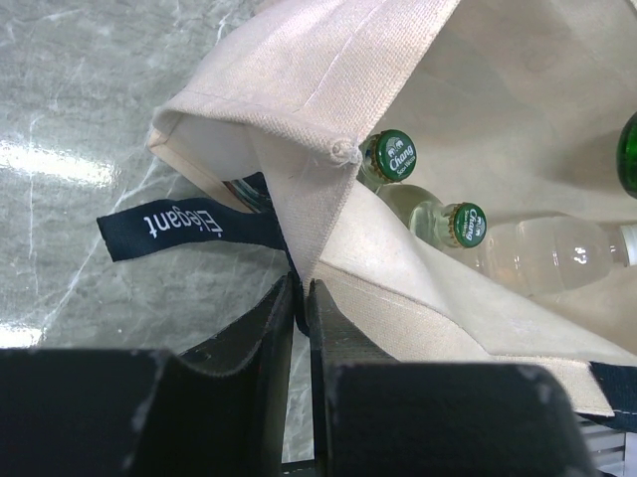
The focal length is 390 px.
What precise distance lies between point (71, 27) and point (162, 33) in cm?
6.3

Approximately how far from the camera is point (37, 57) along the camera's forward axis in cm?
26.9

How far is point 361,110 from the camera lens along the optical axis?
103mm

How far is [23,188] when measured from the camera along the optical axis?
0.267 metres

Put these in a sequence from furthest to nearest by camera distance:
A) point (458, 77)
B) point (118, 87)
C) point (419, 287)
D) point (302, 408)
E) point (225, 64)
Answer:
point (302, 408), point (118, 87), point (458, 77), point (419, 287), point (225, 64)

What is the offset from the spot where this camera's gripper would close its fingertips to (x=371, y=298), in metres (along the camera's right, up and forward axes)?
(0.027, -0.005, 0.002)

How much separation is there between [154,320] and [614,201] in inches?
14.24

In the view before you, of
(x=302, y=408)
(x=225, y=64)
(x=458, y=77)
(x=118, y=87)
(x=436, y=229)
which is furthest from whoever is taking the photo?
(x=302, y=408)

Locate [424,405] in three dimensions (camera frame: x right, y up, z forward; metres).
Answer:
(0.009, -0.013, 0.032)

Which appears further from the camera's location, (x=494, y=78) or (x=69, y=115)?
(x=69, y=115)

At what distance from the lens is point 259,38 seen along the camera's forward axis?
0.439ft

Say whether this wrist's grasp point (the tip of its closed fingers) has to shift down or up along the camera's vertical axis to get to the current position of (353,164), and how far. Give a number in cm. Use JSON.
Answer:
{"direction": "up", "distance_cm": 3.8}

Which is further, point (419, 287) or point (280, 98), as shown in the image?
point (419, 287)

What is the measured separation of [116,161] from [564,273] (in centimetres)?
35.6

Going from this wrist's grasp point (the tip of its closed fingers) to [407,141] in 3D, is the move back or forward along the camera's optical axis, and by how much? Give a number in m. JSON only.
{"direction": "forward", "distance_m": 0.053}

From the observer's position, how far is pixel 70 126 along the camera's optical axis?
278 mm

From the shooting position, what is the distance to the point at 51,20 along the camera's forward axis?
27.2cm

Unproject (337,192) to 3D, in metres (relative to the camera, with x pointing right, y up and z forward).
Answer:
(0.006, 0.014, 0.110)

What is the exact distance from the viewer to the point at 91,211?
0.936 feet

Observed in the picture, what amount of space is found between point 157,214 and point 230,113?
0.209m

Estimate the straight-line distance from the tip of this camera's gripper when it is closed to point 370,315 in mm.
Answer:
29

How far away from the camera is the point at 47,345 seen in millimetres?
274

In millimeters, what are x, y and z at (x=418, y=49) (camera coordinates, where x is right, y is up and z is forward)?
(27, 51, 103)

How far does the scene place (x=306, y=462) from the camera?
37.1cm

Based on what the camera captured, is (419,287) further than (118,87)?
No

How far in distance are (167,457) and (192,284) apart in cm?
29.0

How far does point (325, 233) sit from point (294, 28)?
2.71 inches
